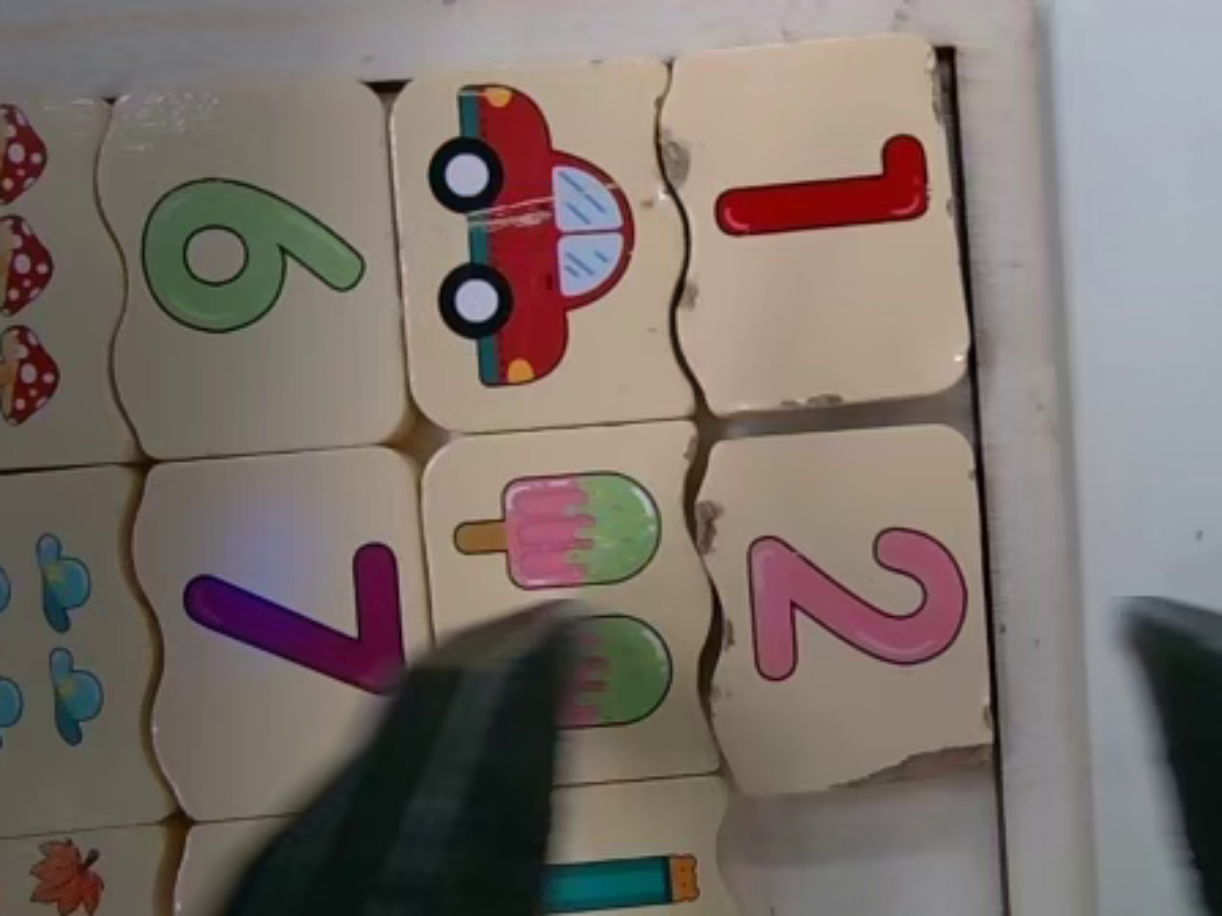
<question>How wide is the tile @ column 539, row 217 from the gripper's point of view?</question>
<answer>About 28mm.</answer>
